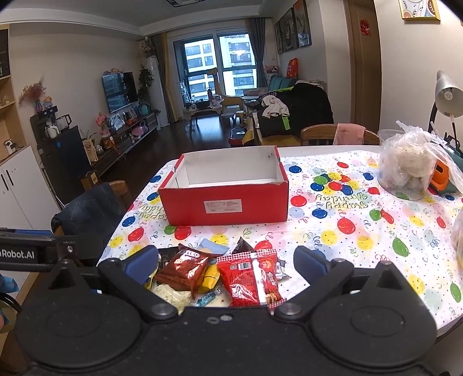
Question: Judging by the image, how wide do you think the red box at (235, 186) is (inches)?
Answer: Around 10.9 inches, I'd say.

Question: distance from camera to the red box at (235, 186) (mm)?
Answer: 433 millimeters from the camera.

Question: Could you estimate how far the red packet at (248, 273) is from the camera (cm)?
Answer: It's 32.5 centimeters away.

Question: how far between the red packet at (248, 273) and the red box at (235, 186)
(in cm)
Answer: Best guess: 18.0 centimeters.

